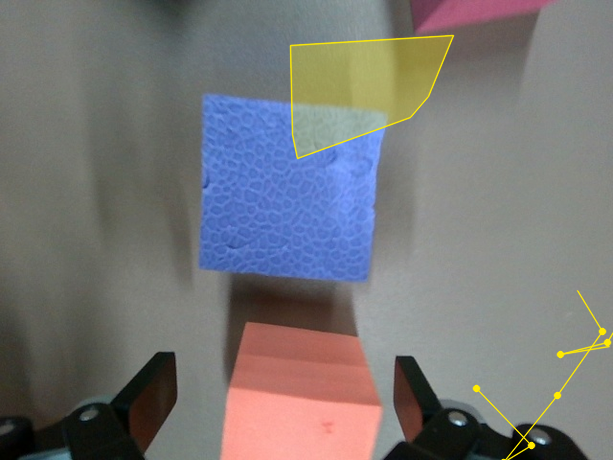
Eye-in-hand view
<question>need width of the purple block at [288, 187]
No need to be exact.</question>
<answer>About 6 centimetres.</answer>
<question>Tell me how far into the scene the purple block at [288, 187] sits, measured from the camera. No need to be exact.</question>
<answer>Looks like 13 centimetres.</answer>
